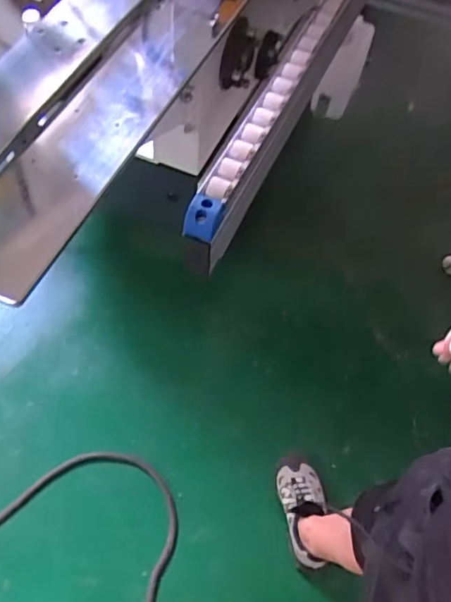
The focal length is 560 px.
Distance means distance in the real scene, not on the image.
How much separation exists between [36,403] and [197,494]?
1.654ft

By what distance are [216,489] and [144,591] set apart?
0.309m

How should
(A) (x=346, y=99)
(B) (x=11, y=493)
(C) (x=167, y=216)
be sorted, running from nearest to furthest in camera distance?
(C) (x=167, y=216) → (B) (x=11, y=493) → (A) (x=346, y=99)

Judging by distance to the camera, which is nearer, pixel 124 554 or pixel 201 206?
pixel 201 206

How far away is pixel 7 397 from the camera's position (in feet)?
4.938

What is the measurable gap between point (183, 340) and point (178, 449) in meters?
0.301

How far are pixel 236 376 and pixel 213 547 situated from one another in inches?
17.80

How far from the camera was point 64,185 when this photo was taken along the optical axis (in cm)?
146.9

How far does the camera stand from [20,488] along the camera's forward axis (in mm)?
1455

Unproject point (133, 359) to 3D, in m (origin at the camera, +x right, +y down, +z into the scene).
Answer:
(-0.255, 0.161, 1.535)

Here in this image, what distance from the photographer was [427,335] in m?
1.807

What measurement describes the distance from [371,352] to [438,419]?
260 mm

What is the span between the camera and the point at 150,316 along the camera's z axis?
1.570m

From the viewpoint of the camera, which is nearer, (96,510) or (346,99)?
(96,510)

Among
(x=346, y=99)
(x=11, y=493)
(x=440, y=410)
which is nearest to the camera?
(x=11, y=493)

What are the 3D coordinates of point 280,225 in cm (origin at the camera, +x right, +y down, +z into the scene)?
(18.1, -25.0, 185.4)

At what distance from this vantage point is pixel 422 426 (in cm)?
159.0

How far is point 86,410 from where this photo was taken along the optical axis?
1.514 m

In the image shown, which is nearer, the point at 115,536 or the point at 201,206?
the point at 201,206

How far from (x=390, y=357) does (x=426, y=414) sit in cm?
18.5

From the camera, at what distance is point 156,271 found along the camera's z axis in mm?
1744

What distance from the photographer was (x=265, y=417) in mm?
1568

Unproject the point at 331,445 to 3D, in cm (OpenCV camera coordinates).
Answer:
(29.5, 40.2, 156.5)
